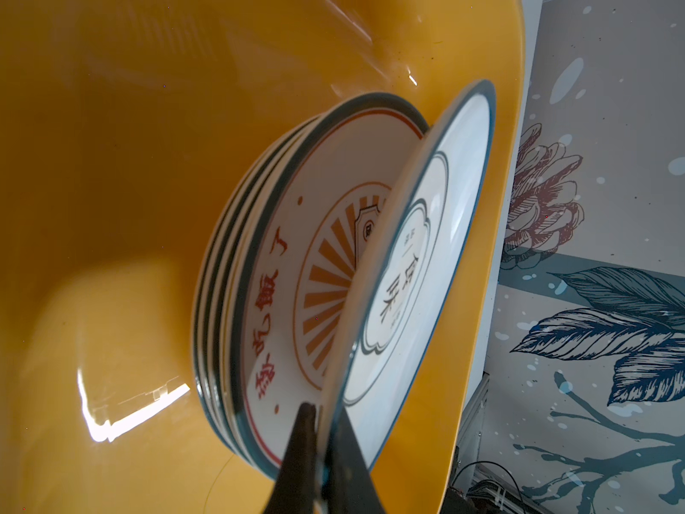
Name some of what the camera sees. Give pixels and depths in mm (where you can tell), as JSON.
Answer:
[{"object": "top plate", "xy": [422, 267], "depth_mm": 156}, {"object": "orange sunburst plate", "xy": [301, 275]}]

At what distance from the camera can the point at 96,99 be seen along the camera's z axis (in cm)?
8.3

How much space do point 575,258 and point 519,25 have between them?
1.733ft

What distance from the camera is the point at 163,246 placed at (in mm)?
107

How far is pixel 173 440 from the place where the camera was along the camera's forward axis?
126 mm

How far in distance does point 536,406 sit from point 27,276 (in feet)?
2.771

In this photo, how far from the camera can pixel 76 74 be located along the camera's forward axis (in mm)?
78

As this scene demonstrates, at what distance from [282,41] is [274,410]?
0.148 meters

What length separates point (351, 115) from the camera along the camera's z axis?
4.18 inches

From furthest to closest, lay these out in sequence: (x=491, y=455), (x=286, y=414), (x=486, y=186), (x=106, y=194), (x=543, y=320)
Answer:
(x=491, y=455)
(x=543, y=320)
(x=486, y=186)
(x=286, y=414)
(x=106, y=194)

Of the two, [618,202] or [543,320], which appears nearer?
[618,202]

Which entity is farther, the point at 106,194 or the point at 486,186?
the point at 486,186

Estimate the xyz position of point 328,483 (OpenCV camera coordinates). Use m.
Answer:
(-0.004, 0.049, 0.067)

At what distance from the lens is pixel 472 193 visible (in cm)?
17.2

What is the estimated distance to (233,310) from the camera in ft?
0.285

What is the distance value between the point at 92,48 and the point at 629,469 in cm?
90.4

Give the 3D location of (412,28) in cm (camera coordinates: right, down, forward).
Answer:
(3.9, -12.4, 16.9)

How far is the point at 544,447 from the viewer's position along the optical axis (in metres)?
0.688
